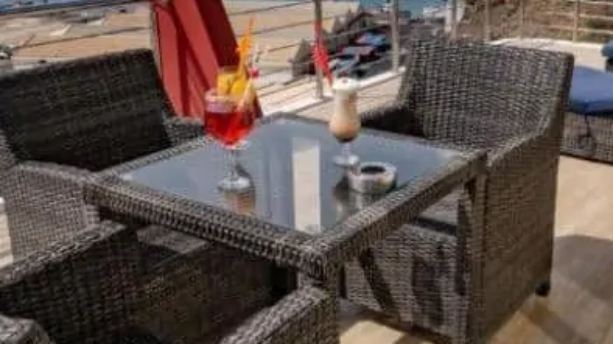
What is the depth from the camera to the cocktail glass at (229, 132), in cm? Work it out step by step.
Edge pixels: (230, 96), (227, 192)
True size across the line of sight ~ 23.2 cm
Apparent size = sqrt((230 - 227)**2 + (192 - 96)**2) = 96 px
Focal length ~ 690 px
Distance = focal length * true size / apparent size = 690 * 23.2 / 96 = 166.8 cm
